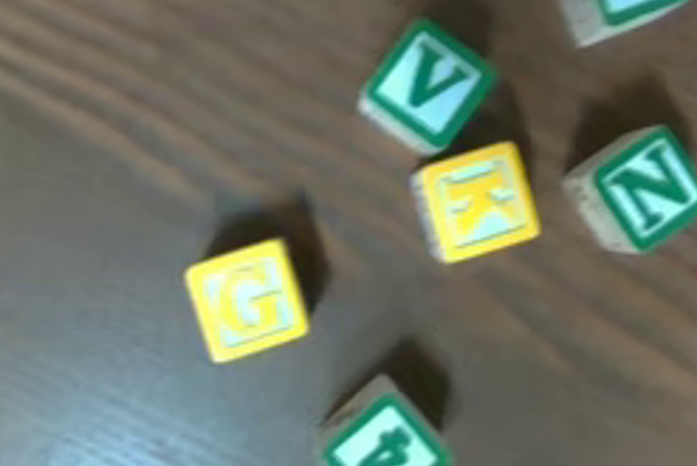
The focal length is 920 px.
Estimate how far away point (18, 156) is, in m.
0.301
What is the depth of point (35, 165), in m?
0.301
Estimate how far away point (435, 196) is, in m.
0.276
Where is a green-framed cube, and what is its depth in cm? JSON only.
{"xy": [427, 86], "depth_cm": 27.6}
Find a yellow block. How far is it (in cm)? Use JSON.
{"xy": [241, 283], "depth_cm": 27.4}
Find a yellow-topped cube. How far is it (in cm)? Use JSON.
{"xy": [472, 193], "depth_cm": 27.7}
